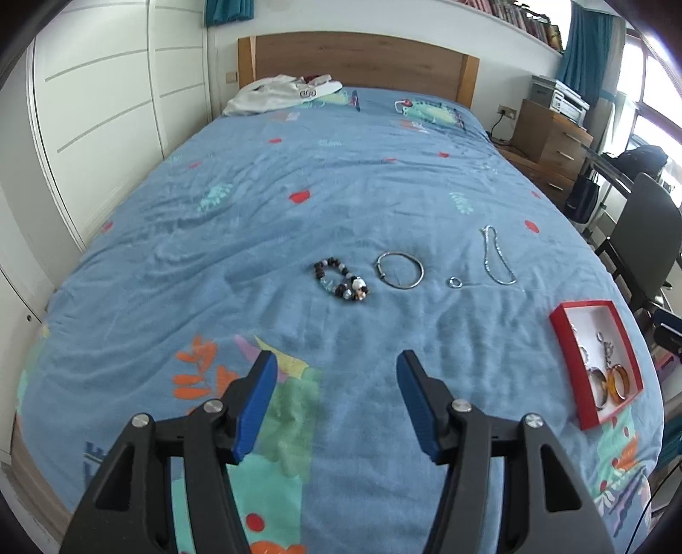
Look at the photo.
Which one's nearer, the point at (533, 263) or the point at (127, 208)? The point at (533, 263)
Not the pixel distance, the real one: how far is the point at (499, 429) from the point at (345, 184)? ~20.5 inches
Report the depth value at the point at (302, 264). ~14.1 inches
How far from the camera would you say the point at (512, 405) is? ~9.3 inches
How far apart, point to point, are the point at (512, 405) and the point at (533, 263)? ~12.1 inches
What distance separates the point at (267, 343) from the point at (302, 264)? ~5.0 inches
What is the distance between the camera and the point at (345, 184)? ~20.2 inches
